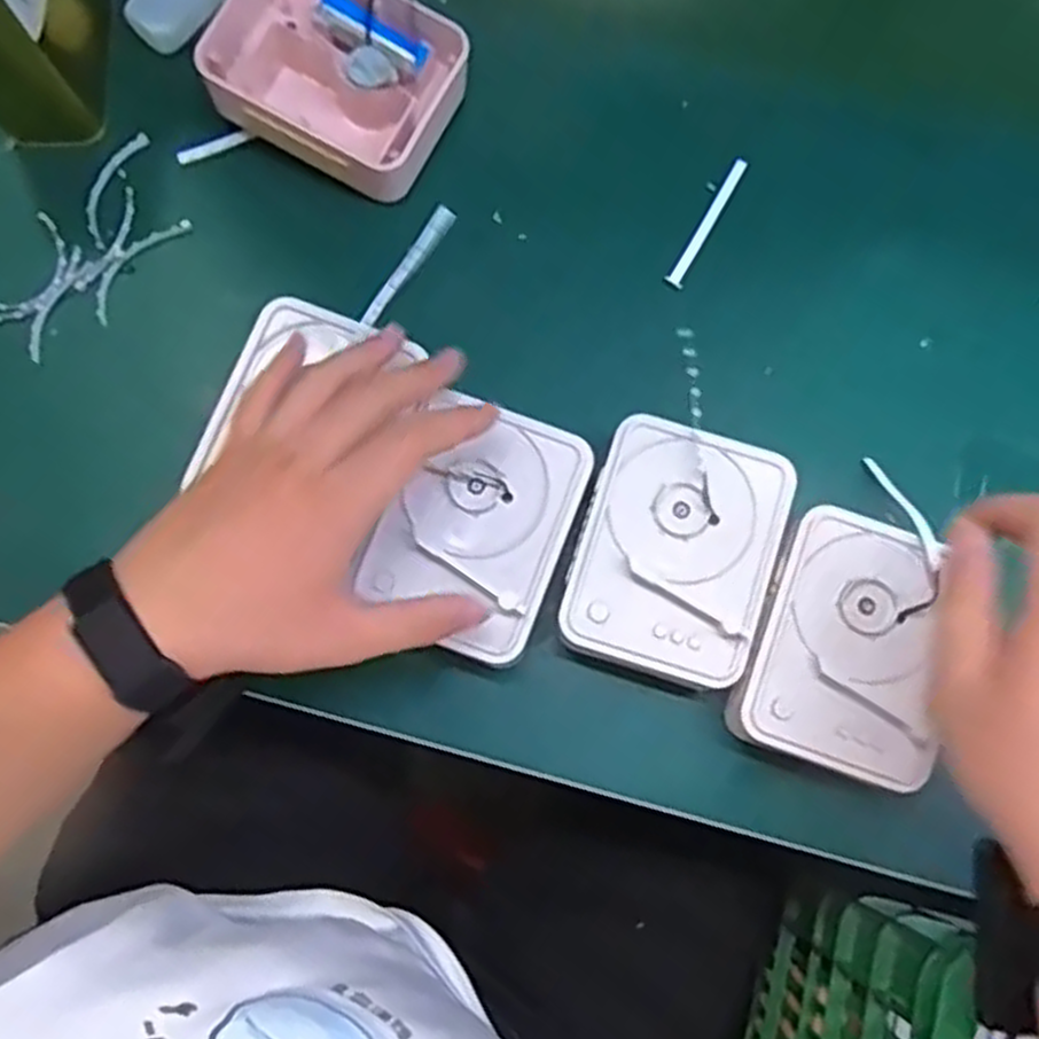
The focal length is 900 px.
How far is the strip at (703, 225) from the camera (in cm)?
52.7
